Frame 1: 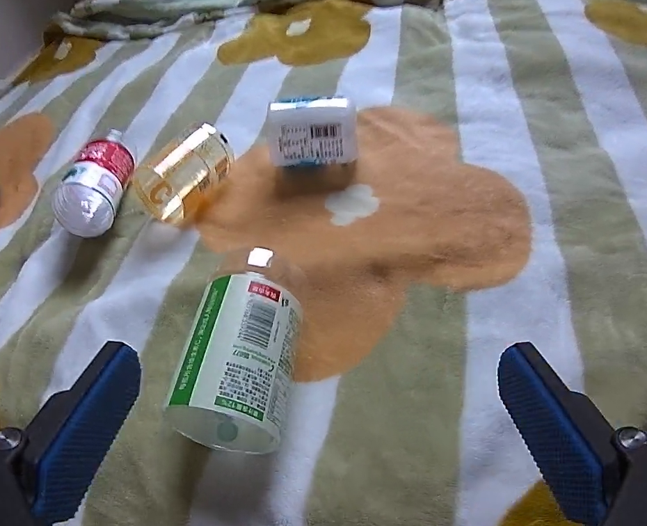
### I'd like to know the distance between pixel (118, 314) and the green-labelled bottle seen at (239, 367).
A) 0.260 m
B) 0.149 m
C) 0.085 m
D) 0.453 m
B

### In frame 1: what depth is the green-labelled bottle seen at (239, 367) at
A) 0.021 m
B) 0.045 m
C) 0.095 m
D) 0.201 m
D

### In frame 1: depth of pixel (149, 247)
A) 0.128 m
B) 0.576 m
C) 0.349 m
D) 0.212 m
C

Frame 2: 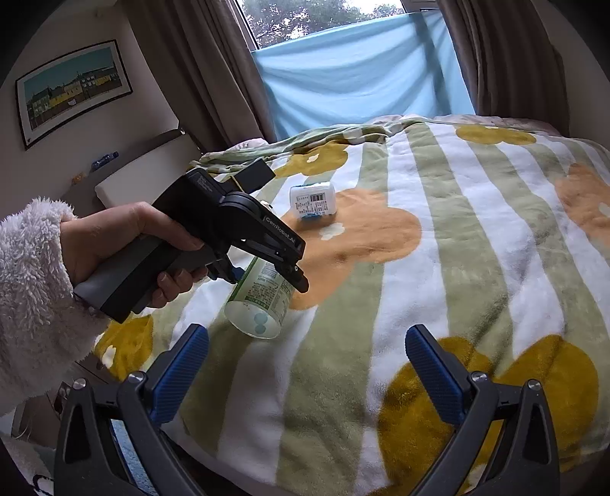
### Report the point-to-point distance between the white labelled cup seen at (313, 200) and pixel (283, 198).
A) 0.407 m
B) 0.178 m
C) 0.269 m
B

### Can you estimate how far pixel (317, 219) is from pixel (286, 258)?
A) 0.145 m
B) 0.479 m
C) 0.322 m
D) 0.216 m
D

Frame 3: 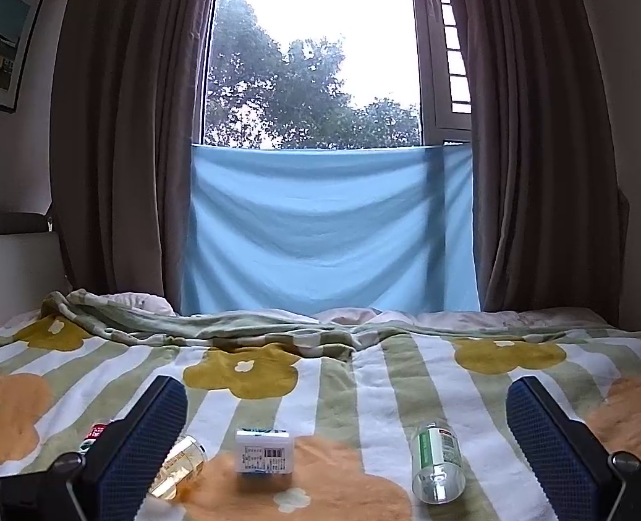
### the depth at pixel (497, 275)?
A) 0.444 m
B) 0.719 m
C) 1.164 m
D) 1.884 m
C

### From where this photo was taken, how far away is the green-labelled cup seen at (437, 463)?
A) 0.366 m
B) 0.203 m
A

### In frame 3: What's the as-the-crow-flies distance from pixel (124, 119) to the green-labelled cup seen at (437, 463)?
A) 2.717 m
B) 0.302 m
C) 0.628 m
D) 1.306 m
D

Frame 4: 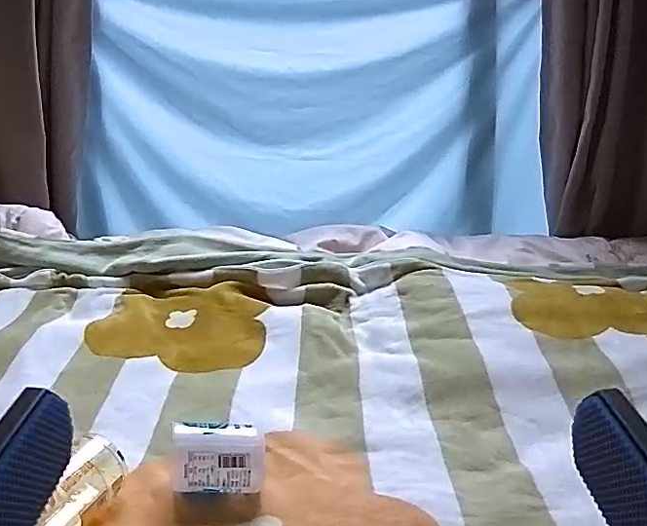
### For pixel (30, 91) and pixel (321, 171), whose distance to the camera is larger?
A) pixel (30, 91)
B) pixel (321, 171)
B

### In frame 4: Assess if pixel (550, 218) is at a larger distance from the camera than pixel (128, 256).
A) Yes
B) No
A

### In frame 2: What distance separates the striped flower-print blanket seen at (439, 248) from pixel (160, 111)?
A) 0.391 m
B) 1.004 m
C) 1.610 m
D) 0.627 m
C

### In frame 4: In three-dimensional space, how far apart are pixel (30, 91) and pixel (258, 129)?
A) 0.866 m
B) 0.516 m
B

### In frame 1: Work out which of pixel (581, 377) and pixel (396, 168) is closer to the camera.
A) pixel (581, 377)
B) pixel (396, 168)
A

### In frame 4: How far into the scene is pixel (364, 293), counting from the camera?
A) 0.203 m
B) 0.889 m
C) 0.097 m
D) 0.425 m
B

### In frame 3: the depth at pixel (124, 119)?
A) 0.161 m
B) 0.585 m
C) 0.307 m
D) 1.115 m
D

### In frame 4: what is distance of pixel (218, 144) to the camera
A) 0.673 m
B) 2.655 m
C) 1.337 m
C

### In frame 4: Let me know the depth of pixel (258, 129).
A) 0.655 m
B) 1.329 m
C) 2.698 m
B

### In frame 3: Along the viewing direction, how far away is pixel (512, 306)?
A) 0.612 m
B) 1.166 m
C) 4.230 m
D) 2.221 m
B

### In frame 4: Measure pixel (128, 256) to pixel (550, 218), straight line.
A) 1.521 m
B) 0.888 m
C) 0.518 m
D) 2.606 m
B

